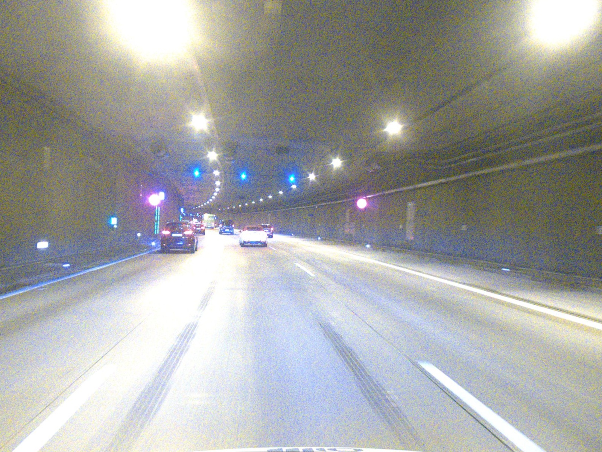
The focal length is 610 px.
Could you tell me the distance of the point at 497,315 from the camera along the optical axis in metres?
10.9

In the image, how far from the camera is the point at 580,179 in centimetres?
1771

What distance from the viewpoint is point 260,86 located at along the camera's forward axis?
16.6 m

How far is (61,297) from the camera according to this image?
488 inches

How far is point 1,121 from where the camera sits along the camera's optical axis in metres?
15.8

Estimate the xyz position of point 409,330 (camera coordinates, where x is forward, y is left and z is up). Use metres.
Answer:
(8.93, -1.58, -1.46)

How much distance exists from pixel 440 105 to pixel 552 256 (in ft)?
19.0

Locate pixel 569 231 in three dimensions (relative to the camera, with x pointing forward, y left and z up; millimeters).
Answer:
(18210, -7929, -159)

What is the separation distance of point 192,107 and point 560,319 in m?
13.4

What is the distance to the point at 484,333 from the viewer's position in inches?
353

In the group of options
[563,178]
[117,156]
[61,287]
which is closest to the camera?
[61,287]

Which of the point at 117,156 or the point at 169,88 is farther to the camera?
the point at 117,156

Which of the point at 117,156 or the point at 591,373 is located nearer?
the point at 591,373

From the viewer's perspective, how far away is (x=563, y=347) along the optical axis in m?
7.97

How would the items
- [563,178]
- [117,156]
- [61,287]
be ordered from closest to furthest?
1. [61,287]
2. [563,178]
3. [117,156]

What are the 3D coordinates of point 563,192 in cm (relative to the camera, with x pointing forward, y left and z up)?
(1860, -793, 97)

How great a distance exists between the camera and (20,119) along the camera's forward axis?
56.2 ft

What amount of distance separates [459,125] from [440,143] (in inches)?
173

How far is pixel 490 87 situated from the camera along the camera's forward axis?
15447mm

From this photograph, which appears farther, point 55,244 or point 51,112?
point 55,244

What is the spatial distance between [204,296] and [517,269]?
12.1 m

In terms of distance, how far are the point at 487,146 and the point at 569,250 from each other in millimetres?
7253

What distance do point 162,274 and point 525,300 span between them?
1037 cm
